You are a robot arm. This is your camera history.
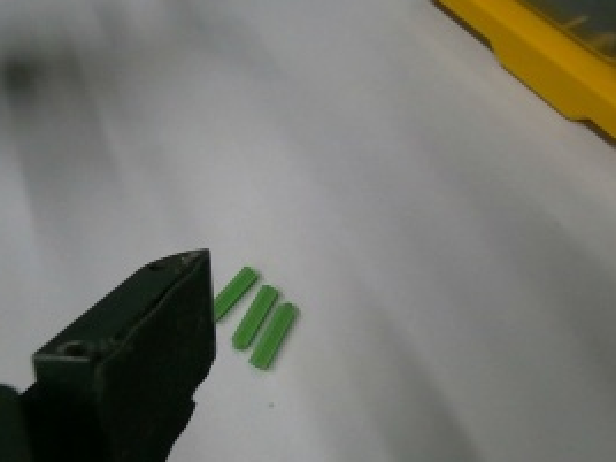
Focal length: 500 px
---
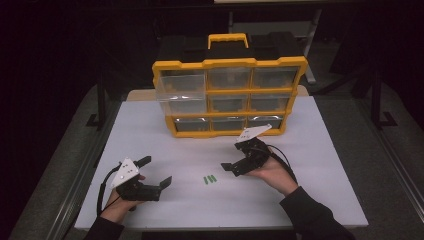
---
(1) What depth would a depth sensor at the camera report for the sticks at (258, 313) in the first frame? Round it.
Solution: 8 inches
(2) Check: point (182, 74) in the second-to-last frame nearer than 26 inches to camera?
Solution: yes
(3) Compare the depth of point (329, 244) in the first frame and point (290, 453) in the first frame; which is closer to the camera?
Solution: point (290, 453) in the first frame
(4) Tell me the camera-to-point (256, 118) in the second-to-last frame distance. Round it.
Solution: 10 inches
